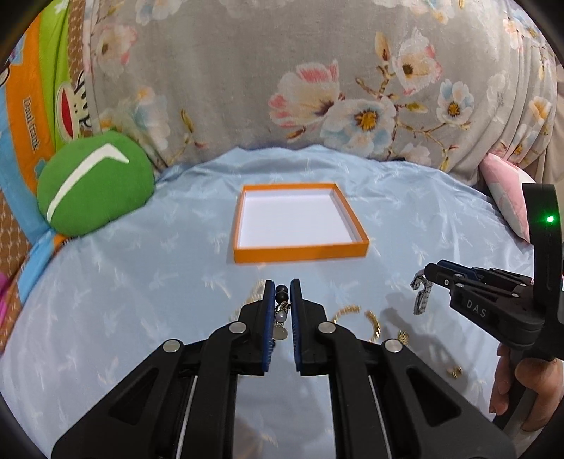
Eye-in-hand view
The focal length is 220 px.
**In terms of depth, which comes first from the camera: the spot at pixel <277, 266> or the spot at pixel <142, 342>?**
spot at pixel <142, 342>

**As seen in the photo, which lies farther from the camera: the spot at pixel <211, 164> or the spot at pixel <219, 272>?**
spot at pixel <211, 164>

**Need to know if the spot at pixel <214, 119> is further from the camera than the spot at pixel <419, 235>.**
Yes

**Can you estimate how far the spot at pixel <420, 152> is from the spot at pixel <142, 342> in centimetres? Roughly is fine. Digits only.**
81

